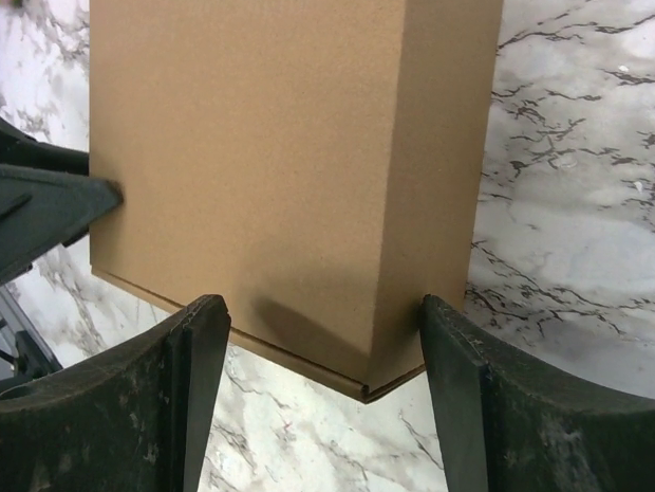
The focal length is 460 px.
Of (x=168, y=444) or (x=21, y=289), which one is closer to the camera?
(x=168, y=444)

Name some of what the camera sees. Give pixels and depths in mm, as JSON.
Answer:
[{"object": "box", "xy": [288, 148], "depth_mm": 143}]

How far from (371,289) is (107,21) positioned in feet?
0.60

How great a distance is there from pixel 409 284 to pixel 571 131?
0.07m

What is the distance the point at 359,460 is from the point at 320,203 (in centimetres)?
13.8

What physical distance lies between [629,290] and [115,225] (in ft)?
0.69

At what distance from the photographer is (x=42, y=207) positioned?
0.20 metres

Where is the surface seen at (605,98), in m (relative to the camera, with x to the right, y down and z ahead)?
(0.085, -0.045, 0.138)

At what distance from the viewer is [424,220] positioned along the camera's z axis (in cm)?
14.1

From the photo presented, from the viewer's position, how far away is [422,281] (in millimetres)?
146

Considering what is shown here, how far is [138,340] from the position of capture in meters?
0.10

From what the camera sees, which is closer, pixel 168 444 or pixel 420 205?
pixel 168 444

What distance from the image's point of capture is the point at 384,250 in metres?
0.13

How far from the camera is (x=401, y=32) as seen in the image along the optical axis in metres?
0.12

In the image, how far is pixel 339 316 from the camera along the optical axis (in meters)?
0.14

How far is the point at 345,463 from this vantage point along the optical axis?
22.0 cm

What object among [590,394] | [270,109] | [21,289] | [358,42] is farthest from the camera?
[21,289]

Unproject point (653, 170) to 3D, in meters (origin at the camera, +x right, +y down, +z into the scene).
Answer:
(0.096, -0.022, 0.131)
